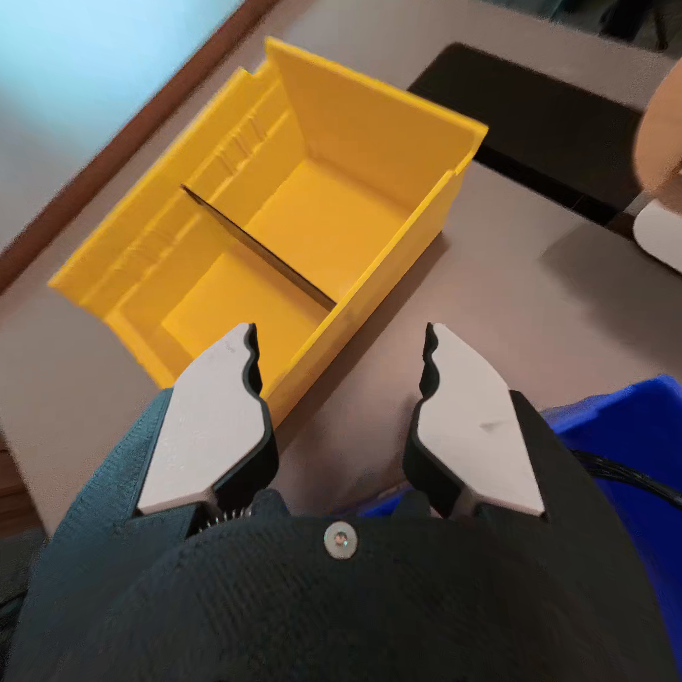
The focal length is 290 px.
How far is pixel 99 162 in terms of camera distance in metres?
0.39

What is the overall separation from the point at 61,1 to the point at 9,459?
35.37 inches

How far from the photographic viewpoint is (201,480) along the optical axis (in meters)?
0.06

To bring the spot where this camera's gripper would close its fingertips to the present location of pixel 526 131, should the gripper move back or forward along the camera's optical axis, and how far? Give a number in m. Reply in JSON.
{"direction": "forward", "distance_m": 0.138}

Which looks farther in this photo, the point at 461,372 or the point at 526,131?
the point at 526,131

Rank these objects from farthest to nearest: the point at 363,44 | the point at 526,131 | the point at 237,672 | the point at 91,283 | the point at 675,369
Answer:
the point at 363,44, the point at 526,131, the point at 91,283, the point at 675,369, the point at 237,672

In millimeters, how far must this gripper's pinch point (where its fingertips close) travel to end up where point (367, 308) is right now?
99

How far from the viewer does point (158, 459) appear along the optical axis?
2.65 inches

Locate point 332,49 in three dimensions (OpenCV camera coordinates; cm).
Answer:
(-1.1, -37.7, 37.0)

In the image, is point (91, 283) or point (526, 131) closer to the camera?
point (91, 283)

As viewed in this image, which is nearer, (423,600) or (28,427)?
(423,600)

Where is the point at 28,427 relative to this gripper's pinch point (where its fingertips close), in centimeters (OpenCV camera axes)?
(-36.8, 11.0, 19.3)

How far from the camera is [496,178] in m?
0.28

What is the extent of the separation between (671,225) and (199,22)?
2.005 feet

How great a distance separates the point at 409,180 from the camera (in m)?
0.26

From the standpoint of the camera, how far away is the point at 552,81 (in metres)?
0.29

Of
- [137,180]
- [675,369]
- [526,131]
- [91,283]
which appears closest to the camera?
[675,369]

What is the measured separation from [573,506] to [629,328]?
251mm

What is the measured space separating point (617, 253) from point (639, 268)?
2.0 cm

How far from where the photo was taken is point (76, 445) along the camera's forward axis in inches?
12.48

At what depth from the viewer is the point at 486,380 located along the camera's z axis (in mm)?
91

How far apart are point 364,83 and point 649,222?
256mm

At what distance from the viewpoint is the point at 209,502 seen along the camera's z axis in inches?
2.39

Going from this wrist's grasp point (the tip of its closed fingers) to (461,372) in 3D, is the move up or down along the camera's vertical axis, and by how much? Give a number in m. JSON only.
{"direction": "down", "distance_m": 0.018}

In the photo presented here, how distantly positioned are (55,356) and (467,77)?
581 mm

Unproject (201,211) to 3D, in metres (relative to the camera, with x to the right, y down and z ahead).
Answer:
(-0.139, -0.129, 0.287)

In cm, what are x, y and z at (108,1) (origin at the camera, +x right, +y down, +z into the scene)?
(-38.4, -56.0, 47.2)
